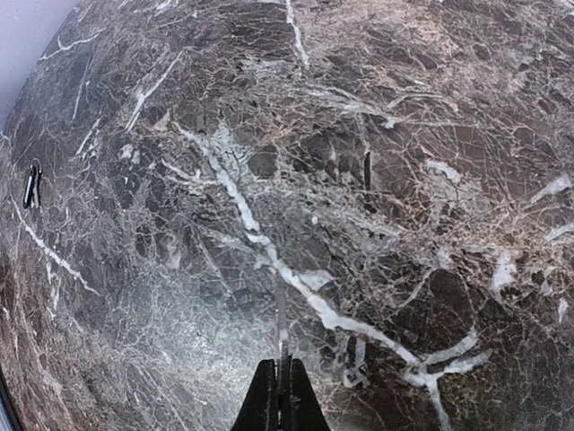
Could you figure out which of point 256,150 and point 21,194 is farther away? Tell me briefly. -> The farther one is point 21,194.
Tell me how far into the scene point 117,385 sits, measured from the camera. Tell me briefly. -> It's about 0.153m away.
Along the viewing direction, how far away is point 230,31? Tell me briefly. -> Maybe 0.178m.
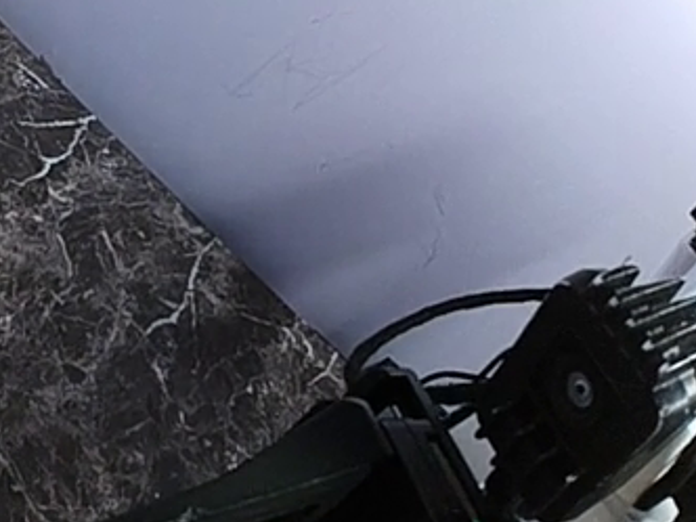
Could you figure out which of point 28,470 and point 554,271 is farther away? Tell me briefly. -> The farther one is point 554,271.
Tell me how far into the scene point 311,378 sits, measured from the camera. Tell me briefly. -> It's about 0.664m away.
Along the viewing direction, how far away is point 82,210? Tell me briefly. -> Maybe 0.564m.
